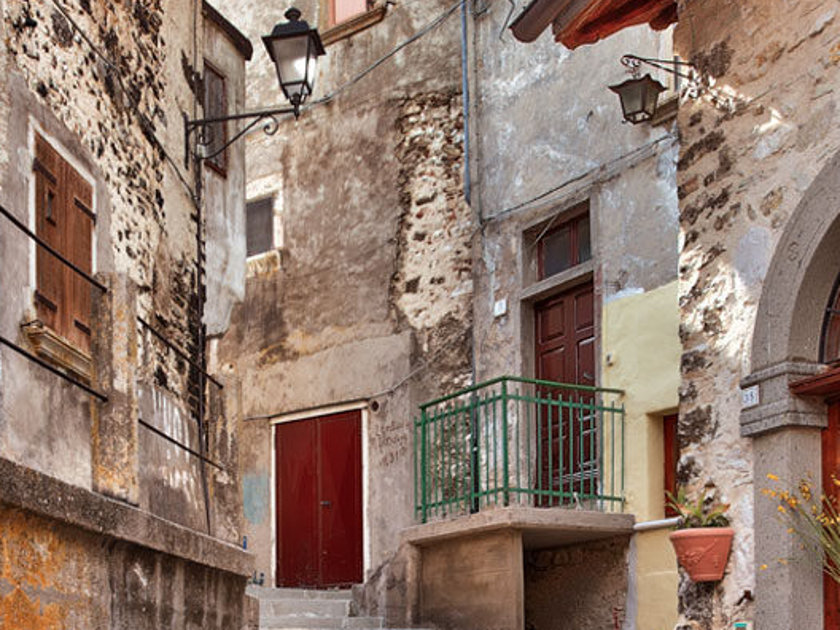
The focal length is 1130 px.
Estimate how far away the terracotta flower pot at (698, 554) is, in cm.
506.6
